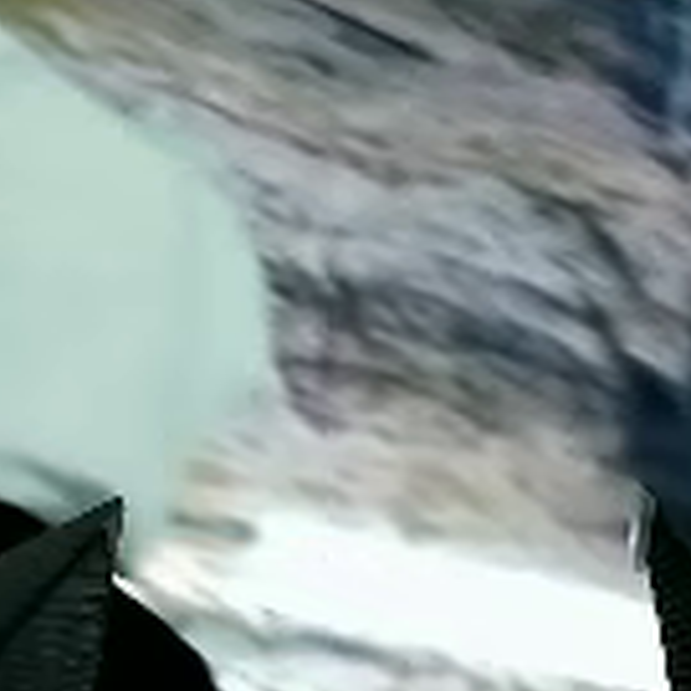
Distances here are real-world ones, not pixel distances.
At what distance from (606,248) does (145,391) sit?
196 mm

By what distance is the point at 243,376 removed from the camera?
428mm

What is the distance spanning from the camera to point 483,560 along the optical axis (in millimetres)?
437

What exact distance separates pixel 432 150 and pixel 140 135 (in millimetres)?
114

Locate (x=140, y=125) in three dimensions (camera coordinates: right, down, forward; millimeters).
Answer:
(-73, -79, 443)

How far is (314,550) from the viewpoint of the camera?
1.374 feet

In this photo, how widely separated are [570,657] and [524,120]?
8.37 inches

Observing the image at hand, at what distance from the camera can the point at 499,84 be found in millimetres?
500

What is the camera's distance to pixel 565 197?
1.620ft

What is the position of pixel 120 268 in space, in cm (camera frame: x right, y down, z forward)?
(-7.7, -2.6, 42.5)

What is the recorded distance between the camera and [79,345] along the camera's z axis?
413 mm

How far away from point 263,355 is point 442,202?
3.86 inches

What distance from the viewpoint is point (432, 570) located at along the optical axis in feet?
1.409

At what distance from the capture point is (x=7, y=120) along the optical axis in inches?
16.83

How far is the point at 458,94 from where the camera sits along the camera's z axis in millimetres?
492

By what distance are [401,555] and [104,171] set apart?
0.170 metres

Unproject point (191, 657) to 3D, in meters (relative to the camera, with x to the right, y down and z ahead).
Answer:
(-0.049, 0.100, 0.394)

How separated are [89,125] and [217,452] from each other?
4.92 inches
